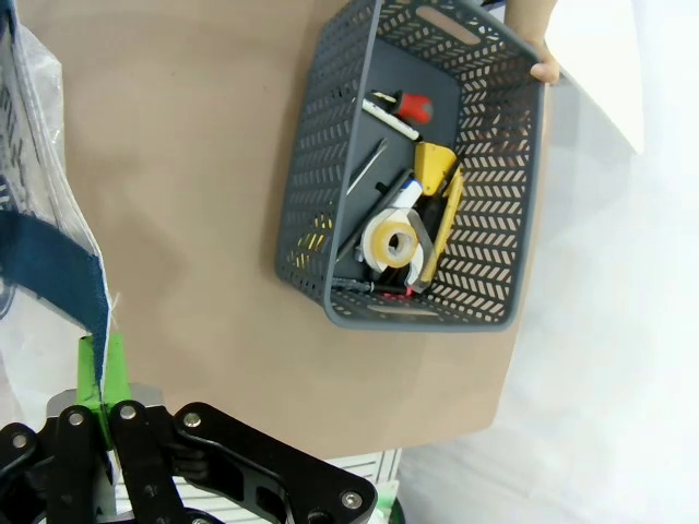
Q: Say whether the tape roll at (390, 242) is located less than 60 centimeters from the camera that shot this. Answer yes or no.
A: Yes.
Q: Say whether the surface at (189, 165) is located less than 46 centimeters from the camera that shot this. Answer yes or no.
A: Yes.
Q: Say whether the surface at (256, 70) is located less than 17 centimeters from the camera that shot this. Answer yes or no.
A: No.
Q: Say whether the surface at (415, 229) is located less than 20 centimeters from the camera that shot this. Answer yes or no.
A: No.
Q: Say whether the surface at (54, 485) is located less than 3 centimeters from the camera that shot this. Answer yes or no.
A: No.
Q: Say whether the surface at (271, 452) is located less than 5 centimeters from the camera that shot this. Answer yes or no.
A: No.
